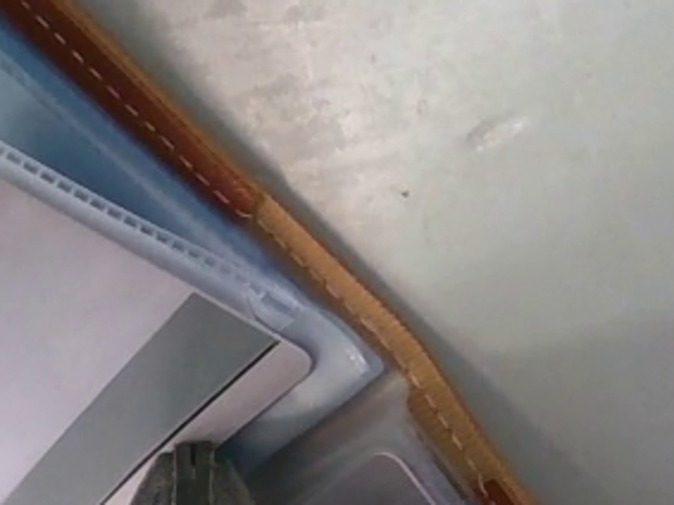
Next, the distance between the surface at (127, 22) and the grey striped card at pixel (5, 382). About 0.051 metres
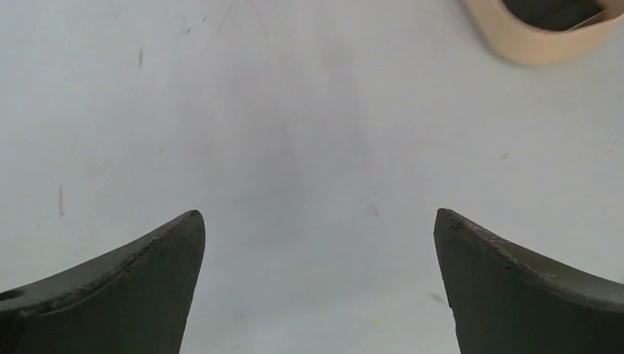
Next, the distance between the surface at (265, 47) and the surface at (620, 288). About 0.322 metres
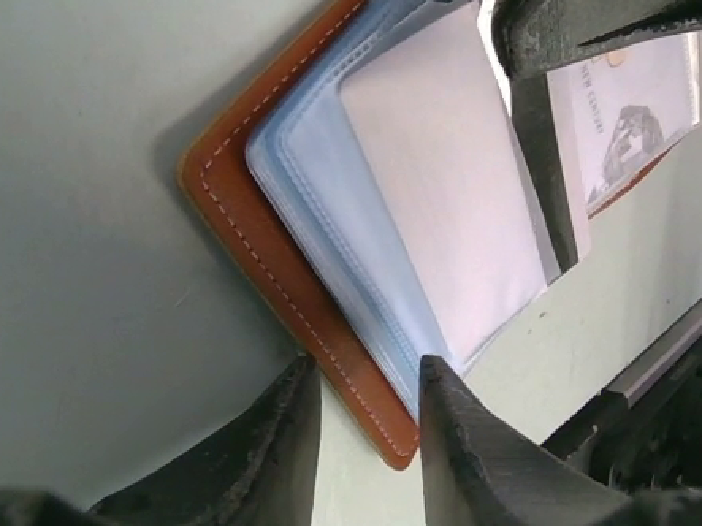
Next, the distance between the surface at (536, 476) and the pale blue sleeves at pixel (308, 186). About 0.069 metres
